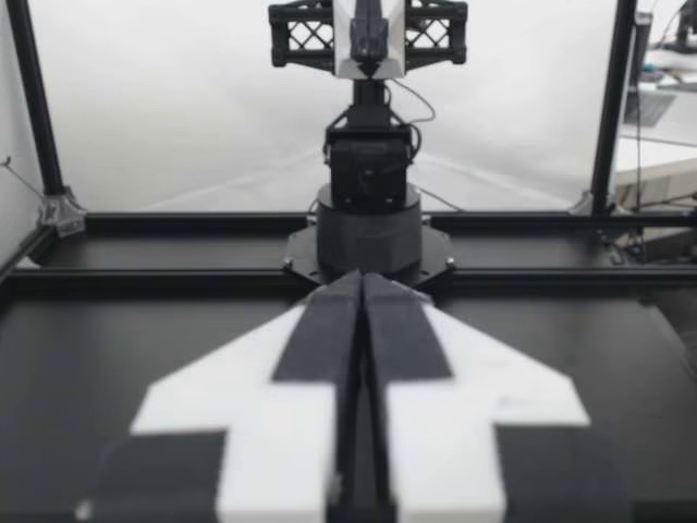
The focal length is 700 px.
does pixel 584,326 sit closer to the lens than pixel 269,227 does
Answer yes or no.
yes
does pixel 606,227 sit closer to the lens than pixel 200,270 does
Answer yes or no.
no
does pixel 246,73 sit closer to the lens than pixel 15,72 does
Answer yes or no.
no
From the camera, how far is pixel 44,60?
862 mm
